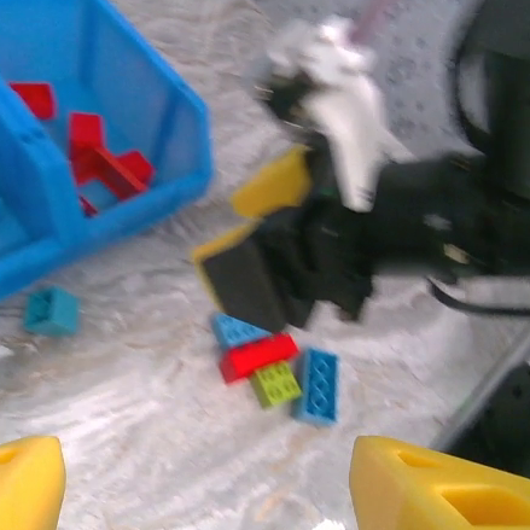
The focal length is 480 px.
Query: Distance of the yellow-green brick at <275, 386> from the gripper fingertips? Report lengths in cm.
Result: 32.2
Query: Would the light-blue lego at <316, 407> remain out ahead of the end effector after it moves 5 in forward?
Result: yes
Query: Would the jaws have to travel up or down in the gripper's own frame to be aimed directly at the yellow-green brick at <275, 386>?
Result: down
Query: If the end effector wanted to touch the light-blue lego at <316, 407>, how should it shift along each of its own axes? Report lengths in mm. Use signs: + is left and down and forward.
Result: -96, 199, 253
